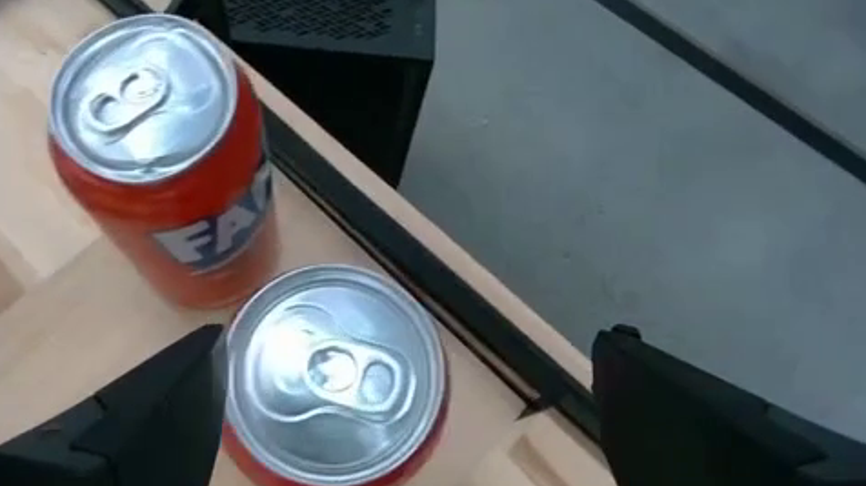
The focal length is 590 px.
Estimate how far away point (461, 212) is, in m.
1.333
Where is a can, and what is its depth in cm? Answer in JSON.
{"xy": [157, 126], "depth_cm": 16.3}
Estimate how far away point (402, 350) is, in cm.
15.1
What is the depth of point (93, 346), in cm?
26.1
